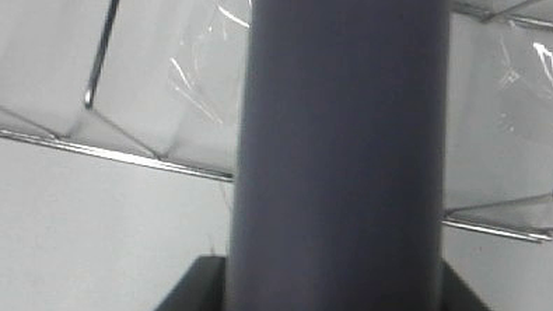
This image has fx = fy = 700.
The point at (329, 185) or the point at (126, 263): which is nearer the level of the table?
The point at (126, 263)
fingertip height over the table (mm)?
141 mm
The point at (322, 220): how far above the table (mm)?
179 mm
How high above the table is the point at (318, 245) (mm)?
179 mm
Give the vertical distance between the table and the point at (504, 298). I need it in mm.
0 mm
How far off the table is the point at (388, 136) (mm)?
178 mm
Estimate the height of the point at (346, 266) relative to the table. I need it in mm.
178 mm
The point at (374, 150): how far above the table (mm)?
178 mm
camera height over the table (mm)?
264 mm
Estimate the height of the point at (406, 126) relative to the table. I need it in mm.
177 mm
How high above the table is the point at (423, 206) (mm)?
174 mm
